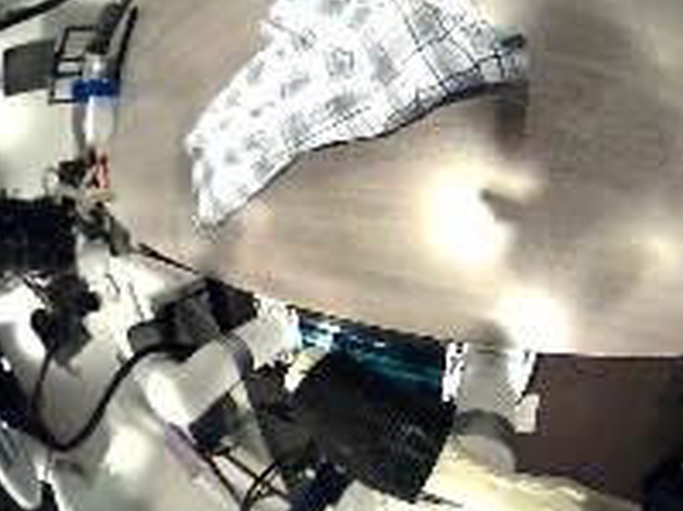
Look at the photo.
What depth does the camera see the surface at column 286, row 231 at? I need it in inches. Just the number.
15.7

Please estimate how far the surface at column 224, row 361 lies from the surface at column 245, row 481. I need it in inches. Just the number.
181.5

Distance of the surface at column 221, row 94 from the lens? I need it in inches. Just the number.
15.1

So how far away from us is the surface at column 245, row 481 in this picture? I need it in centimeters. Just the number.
318.4

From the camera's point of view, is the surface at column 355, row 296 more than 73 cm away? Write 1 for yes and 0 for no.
0

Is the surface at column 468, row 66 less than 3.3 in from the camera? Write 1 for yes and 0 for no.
0

